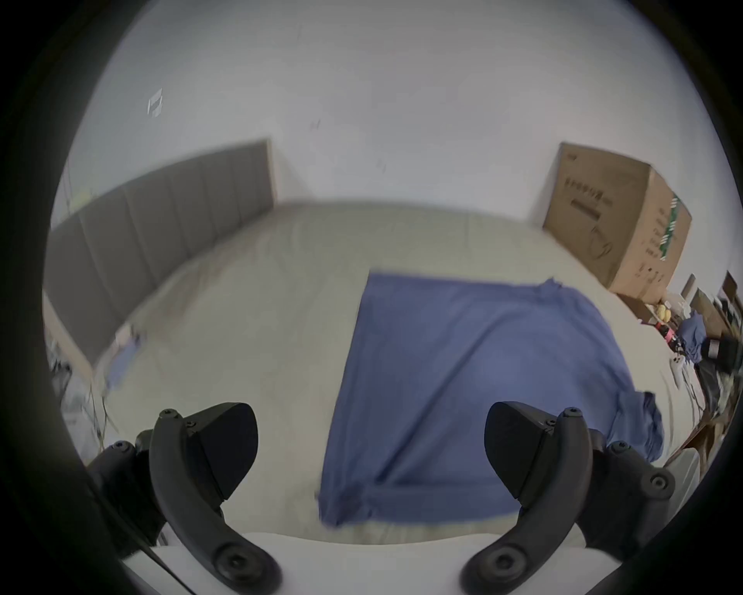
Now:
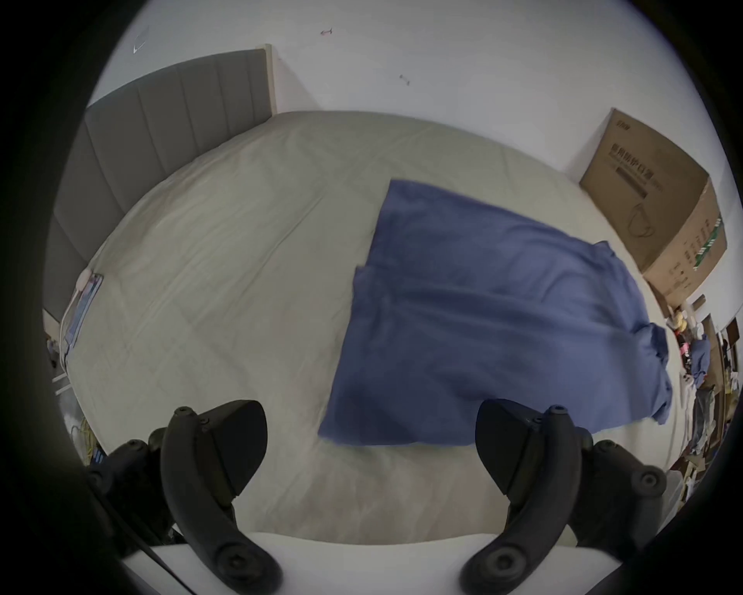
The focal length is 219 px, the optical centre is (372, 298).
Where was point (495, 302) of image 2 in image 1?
[441, 348]
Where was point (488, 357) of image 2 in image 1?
[435, 382]
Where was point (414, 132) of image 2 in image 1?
[390, 220]
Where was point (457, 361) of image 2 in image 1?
[413, 386]
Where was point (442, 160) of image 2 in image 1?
[411, 245]
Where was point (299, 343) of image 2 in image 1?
[316, 381]
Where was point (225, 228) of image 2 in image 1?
[257, 310]
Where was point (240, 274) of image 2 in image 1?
[274, 342]
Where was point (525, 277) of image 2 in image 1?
[468, 328]
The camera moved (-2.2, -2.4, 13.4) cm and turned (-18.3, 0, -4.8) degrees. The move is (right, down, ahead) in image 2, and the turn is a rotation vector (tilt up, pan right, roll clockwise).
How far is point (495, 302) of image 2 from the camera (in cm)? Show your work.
Match in image 1: (441, 348)
Lens distortion: too large to triangulate
Depth by eye ~ 20.9 cm
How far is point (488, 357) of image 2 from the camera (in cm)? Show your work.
Match in image 1: (435, 382)
Lens distortion: too large to triangulate
Depth by eye ~ 17.6 cm
